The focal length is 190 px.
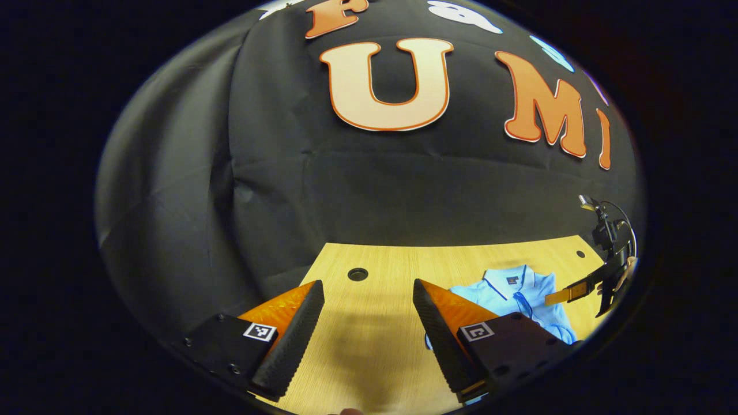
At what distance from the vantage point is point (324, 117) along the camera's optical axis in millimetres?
353

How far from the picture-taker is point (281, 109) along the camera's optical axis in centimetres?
34.8

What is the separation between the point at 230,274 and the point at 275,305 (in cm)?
46.9

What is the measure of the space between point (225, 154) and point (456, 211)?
631 mm

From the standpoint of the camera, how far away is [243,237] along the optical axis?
44.6cm

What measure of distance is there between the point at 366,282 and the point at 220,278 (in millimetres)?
406

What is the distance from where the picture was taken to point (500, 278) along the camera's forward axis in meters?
0.343

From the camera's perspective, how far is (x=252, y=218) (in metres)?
0.452

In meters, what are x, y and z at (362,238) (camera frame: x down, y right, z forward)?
(0.086, -0.017, 0.507)

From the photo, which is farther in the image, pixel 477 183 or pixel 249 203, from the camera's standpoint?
pixel 249 203

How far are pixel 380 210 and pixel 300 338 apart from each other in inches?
15.16

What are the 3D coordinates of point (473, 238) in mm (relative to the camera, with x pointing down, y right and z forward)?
(91, 299, 461)

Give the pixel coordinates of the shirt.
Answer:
[519, 294]

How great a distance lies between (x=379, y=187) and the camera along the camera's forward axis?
41.7 cm

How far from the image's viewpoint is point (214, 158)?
34.9 cm

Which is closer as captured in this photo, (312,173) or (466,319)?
(466,319)

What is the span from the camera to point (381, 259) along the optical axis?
0.496 metres
